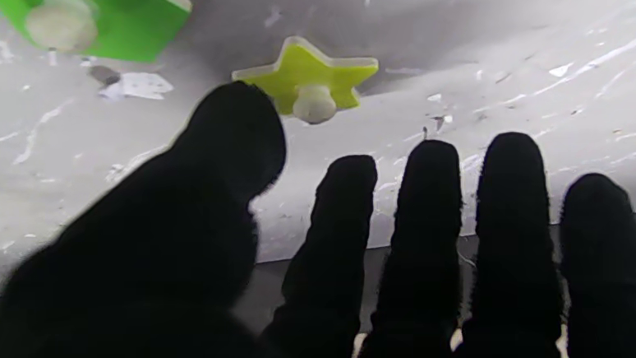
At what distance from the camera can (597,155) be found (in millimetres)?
229

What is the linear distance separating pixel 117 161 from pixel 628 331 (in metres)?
0.196

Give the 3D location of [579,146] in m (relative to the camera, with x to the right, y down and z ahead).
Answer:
(0.133, -0.017, 0.215)

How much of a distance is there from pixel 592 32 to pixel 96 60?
0.148 m

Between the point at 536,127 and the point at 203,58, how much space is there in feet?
0.471

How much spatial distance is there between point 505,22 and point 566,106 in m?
0.073

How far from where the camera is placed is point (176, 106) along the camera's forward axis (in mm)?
161

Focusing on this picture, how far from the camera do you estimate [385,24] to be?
12.2cm

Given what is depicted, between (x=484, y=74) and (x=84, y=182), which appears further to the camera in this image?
(x=84, y=182)

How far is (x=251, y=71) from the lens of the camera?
5.52 inches

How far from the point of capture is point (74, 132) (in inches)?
7.02

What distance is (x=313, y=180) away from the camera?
9.62 inches

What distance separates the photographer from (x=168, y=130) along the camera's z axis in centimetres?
18.0

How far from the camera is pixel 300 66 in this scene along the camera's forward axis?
13.3 centimetres

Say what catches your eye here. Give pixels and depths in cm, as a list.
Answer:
- star [307,77]: 13.8 cm
- small white scrap [135,84]: 14.7 cm

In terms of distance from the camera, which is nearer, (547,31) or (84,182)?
(547,31)

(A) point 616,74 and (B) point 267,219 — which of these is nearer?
(A) point 616,74

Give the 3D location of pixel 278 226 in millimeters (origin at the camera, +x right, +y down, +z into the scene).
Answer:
(-28, 35, 350)
